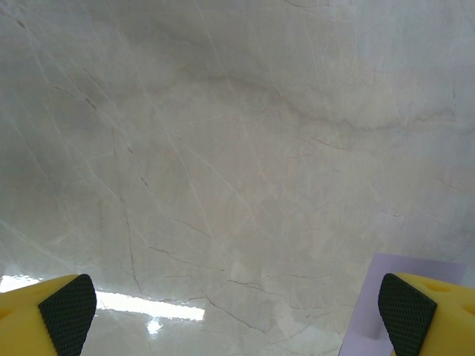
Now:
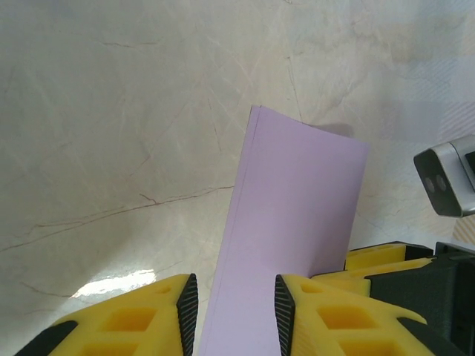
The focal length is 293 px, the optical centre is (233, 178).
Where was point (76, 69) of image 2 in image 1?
[371, 255]
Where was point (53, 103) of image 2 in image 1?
[362, 265]
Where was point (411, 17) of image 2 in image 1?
out of view
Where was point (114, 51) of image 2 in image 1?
[381, 248]
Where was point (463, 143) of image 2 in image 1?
out of view
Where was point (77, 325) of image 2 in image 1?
on the gripper
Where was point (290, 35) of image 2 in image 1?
[434, 235]
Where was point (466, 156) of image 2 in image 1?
out of view
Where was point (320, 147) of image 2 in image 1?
hidden
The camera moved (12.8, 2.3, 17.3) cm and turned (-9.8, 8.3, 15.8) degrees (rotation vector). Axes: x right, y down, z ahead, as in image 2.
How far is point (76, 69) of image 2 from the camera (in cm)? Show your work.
In image 1: (371, 255)
Lens distortion: small
Without the rotation = (371, 255) rotated by (9.8, -8.3, -15.8) degrees = (328, 169)
Shift in x = 328 - 76 = 252 px
Pixels from centre = 328 - 233 = 95 px
Depth = (focal length * move right - pixels from centre * move ahead) / shift = (293 * 12.8 - 95 * 17.3) / 252 = (3750.4 - 1643.5) / 252 = 2106.9 / 252 = 8.4 cm
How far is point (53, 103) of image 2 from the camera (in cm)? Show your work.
In image 1: (362, 265)
Lens distortion: small
Without the rotation = (362, 265) rotated by (9.8, -8.3, -15.8) degrees = (322, 181)
Shift in x = 322 - 53 = 269 px
Pixels from centre = 322 - 233 = 89 px
Depth = (focal length * move right - pixels from centre * move ahead) / shift = (293 * 12.8 - 89 * 17.3) / 269 = (3750.4 - 1539.7) / 269 = 2210.7 / 269 = 8.2 cm
